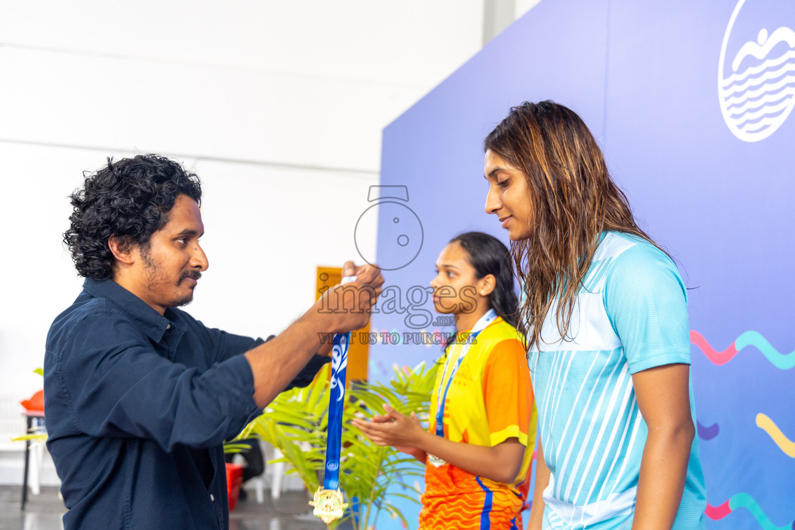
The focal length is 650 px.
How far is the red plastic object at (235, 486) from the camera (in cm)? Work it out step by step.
Edges: (231, 463), (231, 510)
True size ≈ 38.2 cm
Size in the image = 510 - 463 = 47 px
Depth = focal length * true size / size in the image = 650 * 38.2 / 47 = 528.3 cm
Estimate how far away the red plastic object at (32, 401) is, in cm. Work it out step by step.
Edges: (20, 402), (44, 402)
True size ≈ 19.3 cm
Size in the image = 44 - 20 = 24 px
Depth = focal length * true size / size in the image = 650 * 19.3 / 24 = 522.7 cm
